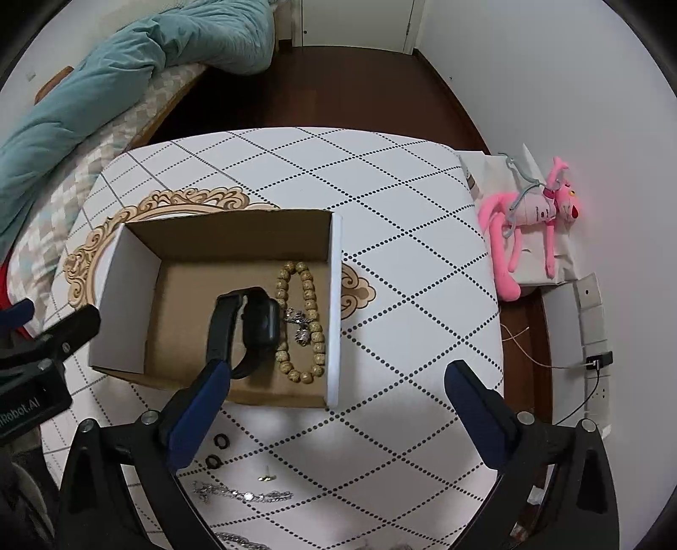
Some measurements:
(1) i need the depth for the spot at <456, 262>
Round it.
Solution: 24 cm
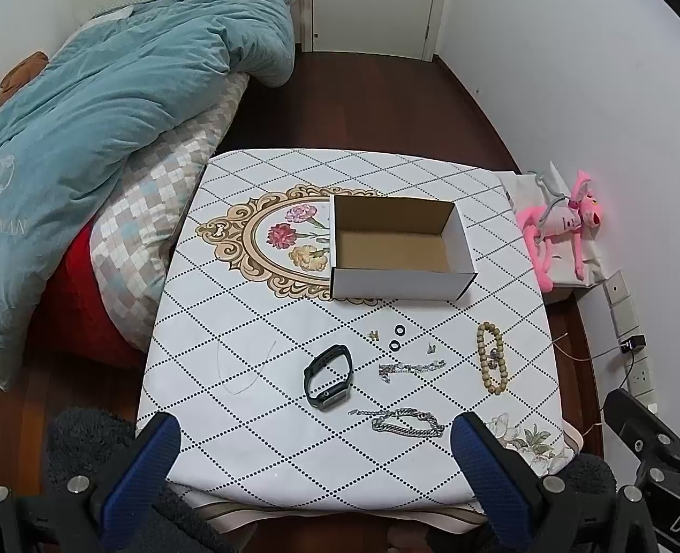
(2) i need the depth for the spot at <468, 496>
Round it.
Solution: 31 cm
